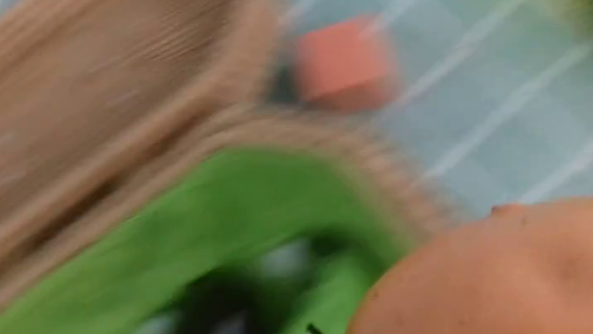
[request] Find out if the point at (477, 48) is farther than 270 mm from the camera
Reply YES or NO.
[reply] YES
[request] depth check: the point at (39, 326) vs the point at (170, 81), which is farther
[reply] The point at (170, 81)
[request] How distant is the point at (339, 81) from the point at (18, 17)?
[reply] 196 mm
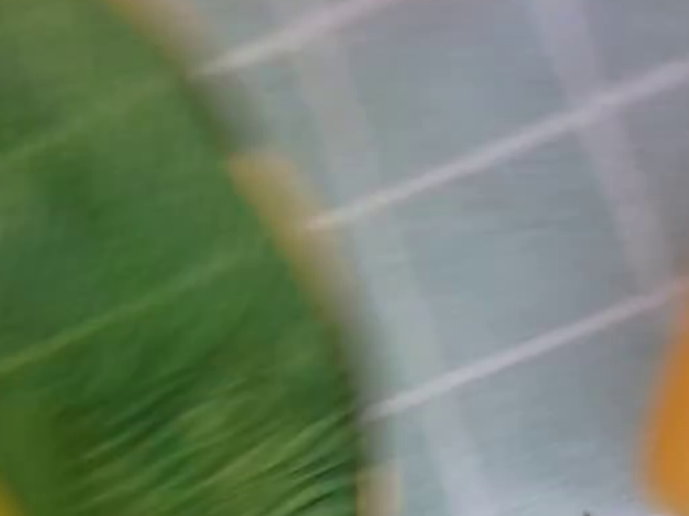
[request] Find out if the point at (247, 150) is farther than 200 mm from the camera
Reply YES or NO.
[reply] YES
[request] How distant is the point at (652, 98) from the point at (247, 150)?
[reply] 83 mm
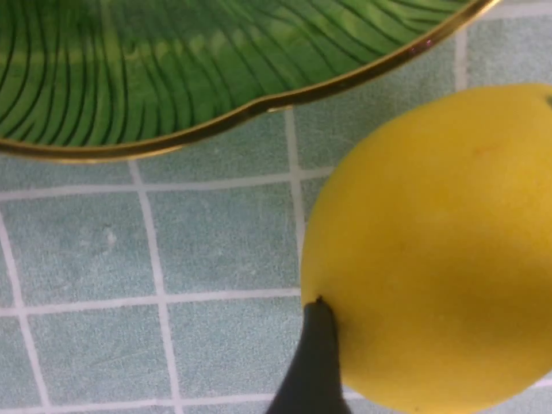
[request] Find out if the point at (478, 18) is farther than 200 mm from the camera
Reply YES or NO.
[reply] NO
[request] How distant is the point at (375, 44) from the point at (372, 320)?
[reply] 66 mm
